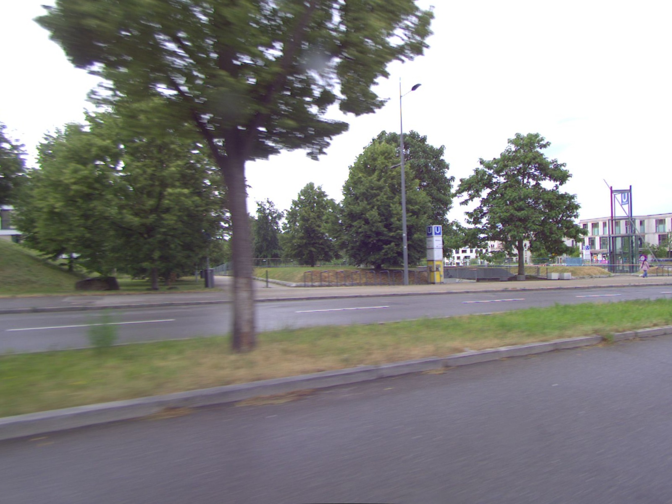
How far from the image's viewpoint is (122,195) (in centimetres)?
1739

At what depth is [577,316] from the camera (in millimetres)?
8526

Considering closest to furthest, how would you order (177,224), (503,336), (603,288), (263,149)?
(263,149) < (503,336) < (177,224) < (603,288)

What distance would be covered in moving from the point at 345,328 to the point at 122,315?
613 centimetres

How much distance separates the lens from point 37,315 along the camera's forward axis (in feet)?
32.9

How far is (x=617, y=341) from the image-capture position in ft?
23.1

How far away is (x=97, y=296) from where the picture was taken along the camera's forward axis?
43.9ft

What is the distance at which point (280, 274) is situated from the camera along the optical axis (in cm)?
2921

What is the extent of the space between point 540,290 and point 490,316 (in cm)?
1193

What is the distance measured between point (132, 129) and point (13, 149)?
67.7ft

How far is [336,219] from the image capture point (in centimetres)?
2874

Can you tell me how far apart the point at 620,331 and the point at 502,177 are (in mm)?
28932

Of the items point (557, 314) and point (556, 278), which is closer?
point (557, 314)

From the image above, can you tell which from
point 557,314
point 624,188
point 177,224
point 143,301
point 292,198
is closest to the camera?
point 557,314

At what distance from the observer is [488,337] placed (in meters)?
6.50

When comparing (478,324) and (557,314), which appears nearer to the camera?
(478,324)

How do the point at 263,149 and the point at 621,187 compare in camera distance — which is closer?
the point at 263,149

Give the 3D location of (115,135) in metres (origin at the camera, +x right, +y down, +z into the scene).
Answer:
(-2.72, -1.38, 5.23)

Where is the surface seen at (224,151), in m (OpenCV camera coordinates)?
(-1.42, -1.23, 5.34)

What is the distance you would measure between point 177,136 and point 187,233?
39.2ft

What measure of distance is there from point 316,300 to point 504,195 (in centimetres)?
2093

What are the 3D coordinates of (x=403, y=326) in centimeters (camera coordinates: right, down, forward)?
(125, 133, 761)

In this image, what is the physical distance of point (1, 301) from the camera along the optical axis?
38.4 ft
